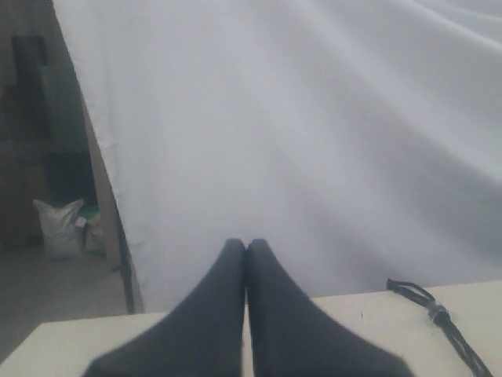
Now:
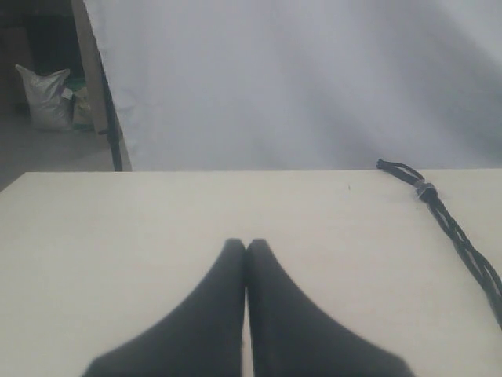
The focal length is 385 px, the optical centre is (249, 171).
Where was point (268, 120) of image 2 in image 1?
[275, 243]
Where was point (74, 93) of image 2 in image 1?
[87, 221]
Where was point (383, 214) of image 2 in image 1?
[398, 344]
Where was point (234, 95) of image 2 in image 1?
[240, 222]
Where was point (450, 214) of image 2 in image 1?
[465, 339]
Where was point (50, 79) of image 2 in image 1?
[65, 210]
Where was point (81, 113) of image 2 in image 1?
[94, 239]
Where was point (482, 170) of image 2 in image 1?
[491, 282]
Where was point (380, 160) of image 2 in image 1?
[388, 280]
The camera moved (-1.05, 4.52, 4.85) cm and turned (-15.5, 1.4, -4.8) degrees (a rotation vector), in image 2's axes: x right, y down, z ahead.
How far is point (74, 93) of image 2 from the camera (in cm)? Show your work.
In image 1: (87, 221)
Lens distortion: small
Corrected for the turn = (87, 221) rotated by (15.5, -1.4, 4.8) degrees = (75, 102)
Parallax in y = 102 - 93 = 9 px, too small to triangulate
Depth ≈ 275.0 cm
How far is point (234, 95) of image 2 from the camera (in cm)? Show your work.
In image 1: (240, 222)
Lens distortion: small
Corrected for the turn = (240, 222) rotated by (15.5, -1.4, 4.8) degrees = (231, 116)
Parallax in y = 116 - 95 = 21 px
Pixels from centre = 116 - 171 = -55 px
Depth = (focal length * move down - pixels from centre * move ahead) / parallax = (385 * 4.52 - (-55) * 4.85) / 21 = (1740.2 - (-266.75)) / 21 = 2006.95 / 21 = 95.6 cm
